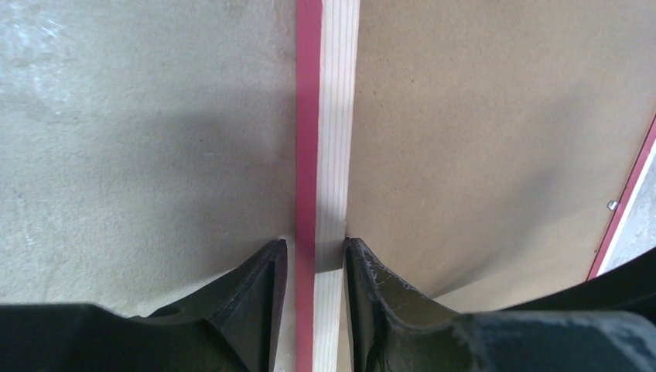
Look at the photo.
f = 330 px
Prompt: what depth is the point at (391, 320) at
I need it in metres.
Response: Approximately 0.061 metres.

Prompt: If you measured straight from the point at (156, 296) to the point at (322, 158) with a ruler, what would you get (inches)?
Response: Roughly 3.4 inches in a straight line.

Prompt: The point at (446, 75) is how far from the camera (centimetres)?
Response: The depth is 16.2 centimetres.

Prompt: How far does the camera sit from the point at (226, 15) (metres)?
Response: The depth is 0.108 metres.

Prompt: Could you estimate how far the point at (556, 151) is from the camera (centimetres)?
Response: The depth is 23.3 centimetres.

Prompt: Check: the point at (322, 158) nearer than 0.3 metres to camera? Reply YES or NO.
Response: YES.

